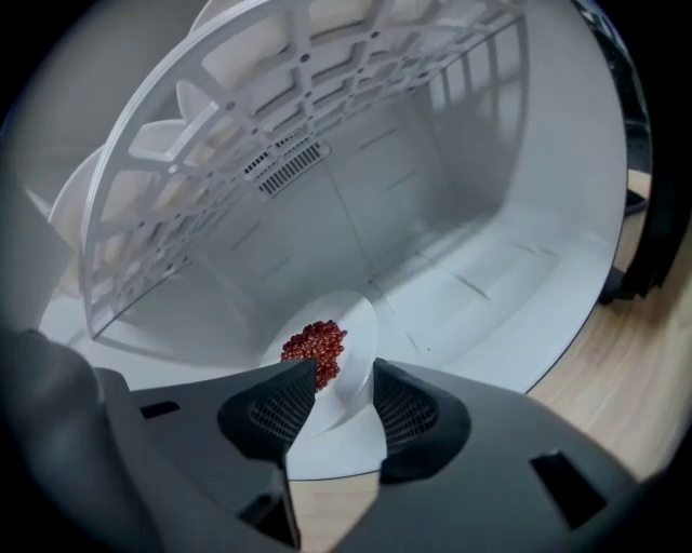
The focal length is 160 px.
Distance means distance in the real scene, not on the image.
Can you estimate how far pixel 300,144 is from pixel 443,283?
213 mm.
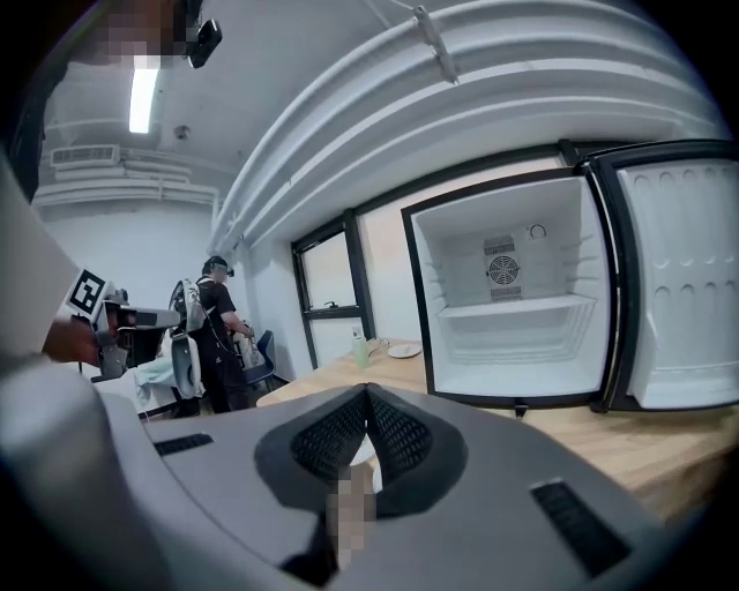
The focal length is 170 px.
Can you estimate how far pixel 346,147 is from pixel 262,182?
725 mm.
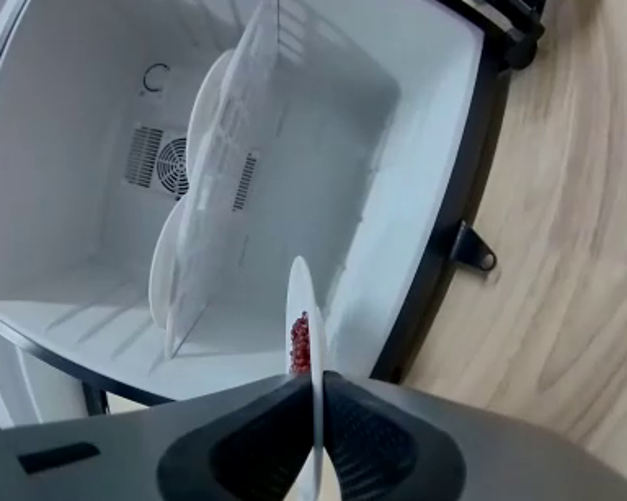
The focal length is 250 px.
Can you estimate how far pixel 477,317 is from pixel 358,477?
139 mm.
